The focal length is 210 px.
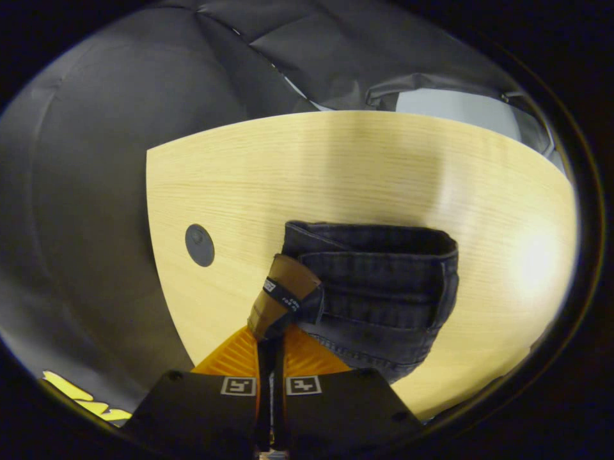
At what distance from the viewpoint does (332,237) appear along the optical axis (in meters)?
0.13

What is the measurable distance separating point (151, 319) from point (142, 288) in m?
0.09

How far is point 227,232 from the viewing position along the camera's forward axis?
176mm

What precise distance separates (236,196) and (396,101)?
85.2 cm

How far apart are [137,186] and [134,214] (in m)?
0.05

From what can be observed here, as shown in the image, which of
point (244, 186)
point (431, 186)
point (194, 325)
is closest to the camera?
point (431, 186)

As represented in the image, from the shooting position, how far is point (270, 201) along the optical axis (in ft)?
0.50

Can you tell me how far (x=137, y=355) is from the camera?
0.23m

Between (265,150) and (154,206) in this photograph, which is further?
(154,206)

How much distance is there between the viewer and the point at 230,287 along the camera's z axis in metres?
0.19

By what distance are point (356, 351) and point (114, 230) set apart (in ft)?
1.12

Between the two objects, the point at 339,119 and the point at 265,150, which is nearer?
the point at 339,119

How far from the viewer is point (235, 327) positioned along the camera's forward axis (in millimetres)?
209

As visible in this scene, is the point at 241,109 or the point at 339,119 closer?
the point at 339,119

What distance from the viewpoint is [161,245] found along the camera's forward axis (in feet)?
0.78

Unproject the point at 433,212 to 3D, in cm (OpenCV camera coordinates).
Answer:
(7.8, -1.2, 10.8)

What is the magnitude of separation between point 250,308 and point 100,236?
24.9 cm

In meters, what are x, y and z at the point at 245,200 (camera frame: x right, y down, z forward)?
(-0.049, -0.027, 0.160)

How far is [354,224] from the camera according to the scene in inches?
5.01

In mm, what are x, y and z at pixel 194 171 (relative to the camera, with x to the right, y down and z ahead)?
(-112, -69, 179)

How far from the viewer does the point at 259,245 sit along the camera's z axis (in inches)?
6.48

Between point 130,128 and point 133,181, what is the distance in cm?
9.5

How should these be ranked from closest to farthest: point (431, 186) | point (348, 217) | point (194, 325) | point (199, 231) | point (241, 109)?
point (431, 186) → point (348, 217) → point (199, 231) → point (194, 325) → point (241, 109)
